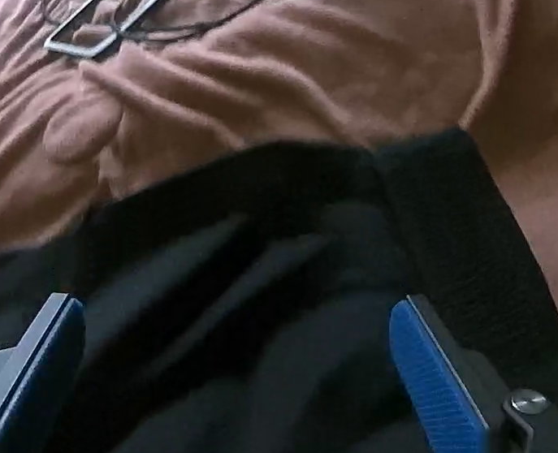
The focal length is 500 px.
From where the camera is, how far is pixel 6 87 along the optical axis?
0.306 metres

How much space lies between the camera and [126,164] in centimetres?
25.8

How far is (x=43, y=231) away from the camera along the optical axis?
0.258 metres

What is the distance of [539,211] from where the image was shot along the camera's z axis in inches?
8.72

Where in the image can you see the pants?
(243, 258)

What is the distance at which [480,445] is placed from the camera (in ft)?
0.218

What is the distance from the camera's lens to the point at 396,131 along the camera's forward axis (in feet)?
0.830

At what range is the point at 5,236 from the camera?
25.9 cm

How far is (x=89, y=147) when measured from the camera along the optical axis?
0.263 m

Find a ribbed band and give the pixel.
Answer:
(462, 225)
